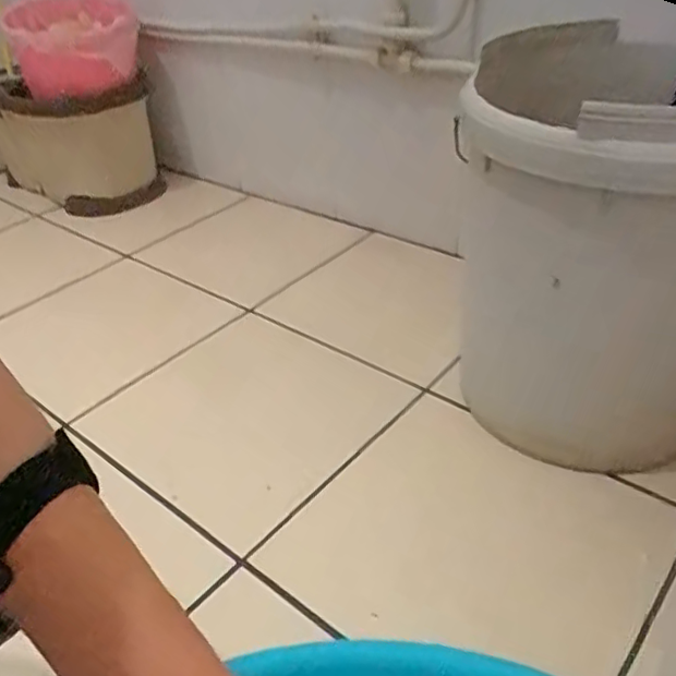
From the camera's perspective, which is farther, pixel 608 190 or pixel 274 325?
pixel 274 325

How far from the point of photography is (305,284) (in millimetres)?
1409

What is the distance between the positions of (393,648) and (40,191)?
52.99 inches

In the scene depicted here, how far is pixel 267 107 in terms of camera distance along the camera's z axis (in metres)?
1.24

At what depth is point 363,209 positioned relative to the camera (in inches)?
48.16

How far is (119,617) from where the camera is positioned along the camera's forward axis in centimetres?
25.4

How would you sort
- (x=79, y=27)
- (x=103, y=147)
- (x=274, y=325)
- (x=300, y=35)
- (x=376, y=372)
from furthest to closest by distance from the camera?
(x=103, y=147) > (x=79, y=27) > (x=300, y=35) > (x=274, y=325) > (x=376, y=372)

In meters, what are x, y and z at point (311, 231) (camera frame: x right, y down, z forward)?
(-0.056, -0.221, 1.336)

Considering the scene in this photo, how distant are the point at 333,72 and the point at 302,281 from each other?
18.73 inches

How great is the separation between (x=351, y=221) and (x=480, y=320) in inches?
12.55

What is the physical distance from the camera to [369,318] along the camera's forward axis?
1.36m

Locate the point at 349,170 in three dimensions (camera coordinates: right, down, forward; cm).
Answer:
(2.1, -30.7, 118.4)

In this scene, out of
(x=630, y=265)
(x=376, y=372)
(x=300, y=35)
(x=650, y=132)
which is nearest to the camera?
(x=650, y=132)

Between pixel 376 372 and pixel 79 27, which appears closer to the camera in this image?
pixel 376 372

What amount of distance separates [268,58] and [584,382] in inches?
30.84

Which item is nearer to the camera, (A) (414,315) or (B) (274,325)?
(B) (274,325)

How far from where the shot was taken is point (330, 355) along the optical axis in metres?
0.89

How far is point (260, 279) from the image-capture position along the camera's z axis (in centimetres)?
145.7

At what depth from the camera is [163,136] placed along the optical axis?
142.6 centimetres

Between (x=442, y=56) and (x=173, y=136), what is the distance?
0.70 metres

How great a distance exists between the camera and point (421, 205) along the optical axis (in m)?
1.10

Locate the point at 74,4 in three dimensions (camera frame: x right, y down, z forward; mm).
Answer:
(-509, -643, 1239)

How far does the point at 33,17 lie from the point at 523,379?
43.60 inches
